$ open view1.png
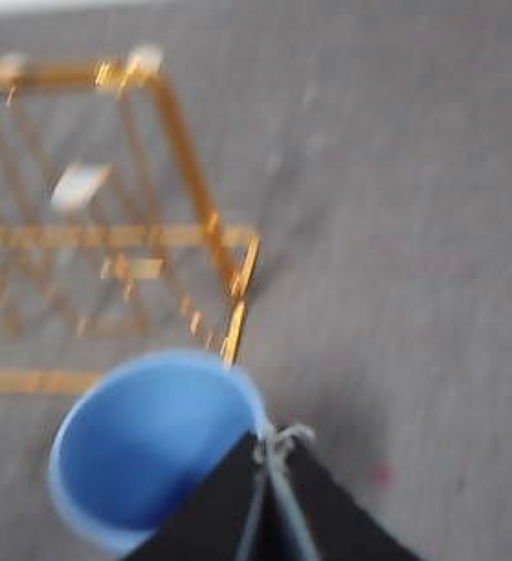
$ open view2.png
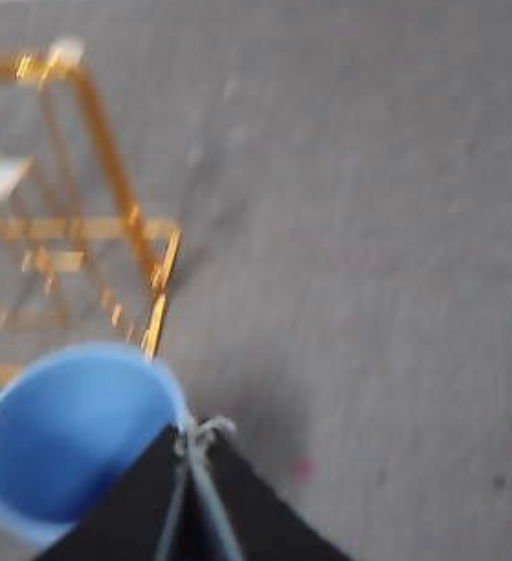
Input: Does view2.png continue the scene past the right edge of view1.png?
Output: yes
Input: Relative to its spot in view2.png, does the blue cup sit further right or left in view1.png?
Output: right
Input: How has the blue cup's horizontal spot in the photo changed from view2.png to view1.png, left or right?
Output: right
